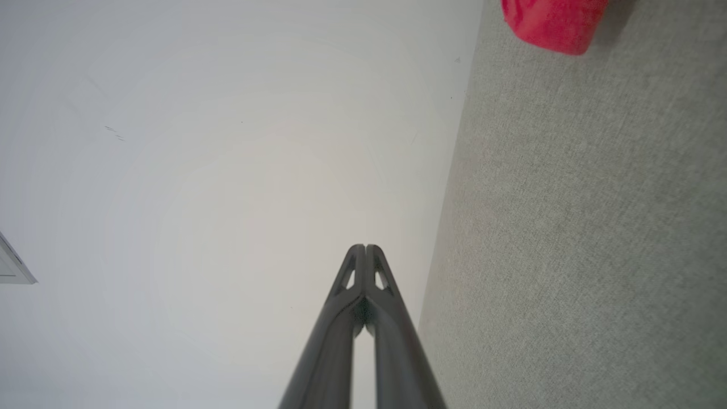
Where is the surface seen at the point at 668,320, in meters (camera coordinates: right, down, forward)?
(0.127, 0.048, 0.109)

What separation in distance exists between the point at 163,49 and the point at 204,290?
545 millimetres

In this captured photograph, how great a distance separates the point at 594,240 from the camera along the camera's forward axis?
0.476ft

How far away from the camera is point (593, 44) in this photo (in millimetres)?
143

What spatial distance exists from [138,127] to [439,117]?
1.934 feet

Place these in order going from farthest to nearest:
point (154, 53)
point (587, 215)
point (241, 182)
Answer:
point (241, 182) → point (154, 53) → point (587, 215)

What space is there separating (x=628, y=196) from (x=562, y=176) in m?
0.043

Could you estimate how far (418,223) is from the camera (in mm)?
670

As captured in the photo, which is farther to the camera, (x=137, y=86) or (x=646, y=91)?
(x=137, y=86)

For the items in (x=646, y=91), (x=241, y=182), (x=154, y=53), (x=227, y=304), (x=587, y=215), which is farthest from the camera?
(x=227, y=304)

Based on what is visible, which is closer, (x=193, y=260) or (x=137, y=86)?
(x=137, y=86)

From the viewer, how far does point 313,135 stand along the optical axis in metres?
0.572

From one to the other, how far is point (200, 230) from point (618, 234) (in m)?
0.709

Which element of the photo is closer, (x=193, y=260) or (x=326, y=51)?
(x=326, y=51)

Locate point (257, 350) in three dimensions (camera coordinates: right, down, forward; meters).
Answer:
(-0.305, 0.428, 0.817)

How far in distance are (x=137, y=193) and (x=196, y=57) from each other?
32.2cm

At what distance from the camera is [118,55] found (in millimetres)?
469

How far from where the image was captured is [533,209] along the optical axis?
0.637ft

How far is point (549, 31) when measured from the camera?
5.01 inches

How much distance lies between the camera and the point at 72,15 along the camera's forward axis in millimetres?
434

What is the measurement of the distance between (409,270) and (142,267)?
2.147 ft

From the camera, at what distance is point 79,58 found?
46.6 centimetres

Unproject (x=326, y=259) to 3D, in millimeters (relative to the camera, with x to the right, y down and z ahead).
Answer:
(-85, 135, 695)
